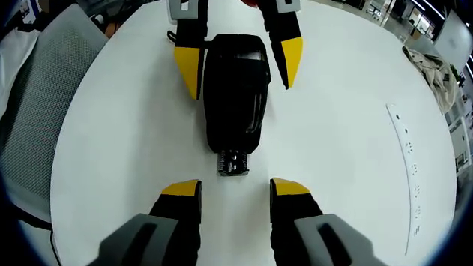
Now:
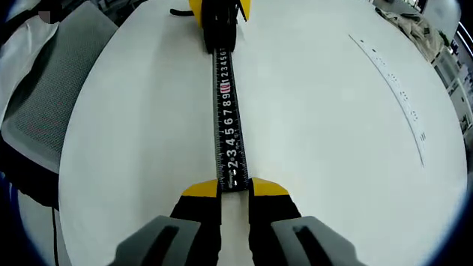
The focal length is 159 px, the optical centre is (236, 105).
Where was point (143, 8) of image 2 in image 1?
[141, 15]
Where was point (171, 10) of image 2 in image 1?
[168, 33]
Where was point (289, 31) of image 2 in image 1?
[326, 107]
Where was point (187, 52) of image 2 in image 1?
[181, 133]
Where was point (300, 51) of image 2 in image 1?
[336, 150]
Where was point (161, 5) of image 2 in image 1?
[161, 16]
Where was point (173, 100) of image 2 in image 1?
hidden
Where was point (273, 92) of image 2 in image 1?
hidden
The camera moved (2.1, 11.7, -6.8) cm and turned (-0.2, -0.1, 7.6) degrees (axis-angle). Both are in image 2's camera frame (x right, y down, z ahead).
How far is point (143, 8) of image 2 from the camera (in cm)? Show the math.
Same point in image 1: (141, 15)
Lens distortion: too large to triangulate
Depth: about 40.1 cm
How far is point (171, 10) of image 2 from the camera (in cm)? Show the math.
Same point in image 1: (168, 33)
Lens distortion: too large to triangulate
Depth: about 31.1 cm
